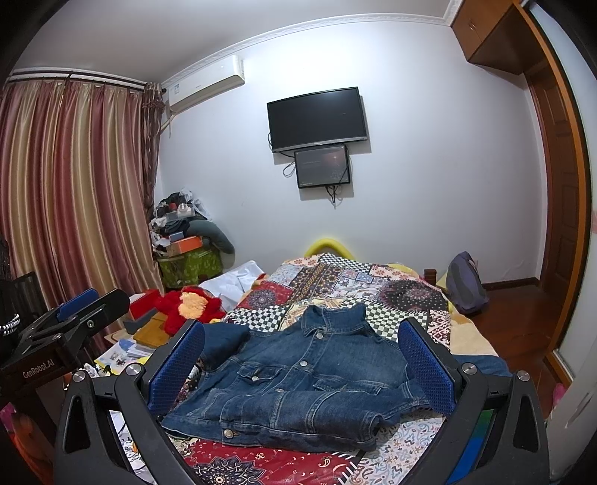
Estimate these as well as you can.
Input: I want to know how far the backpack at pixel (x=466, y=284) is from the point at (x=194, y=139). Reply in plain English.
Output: The distance from the backpack at pixel (x=466, y=284) to the point at (x=194, y=139) is 2.70 m.
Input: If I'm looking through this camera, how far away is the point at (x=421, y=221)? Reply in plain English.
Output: The point at (x=421, y=221) is at a depth of 1.60 m.
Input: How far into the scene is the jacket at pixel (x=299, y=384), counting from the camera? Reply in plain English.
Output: The scene depth at the jacket at pixel (x=299, y=384) is 0.43 m.
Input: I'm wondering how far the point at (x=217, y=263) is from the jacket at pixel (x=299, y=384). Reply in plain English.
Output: Taking depth into account, the jacket at pixel (x=299, y=384) and the point at (x=217, y=263) are 1.81 m apart.
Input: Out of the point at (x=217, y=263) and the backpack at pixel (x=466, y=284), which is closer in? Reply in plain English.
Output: Looking at the point at (x=217, y=263) and the backpack at pixel (x=466, y=284), the camera sits closer to the backpack at pixel (x=466, y=284).
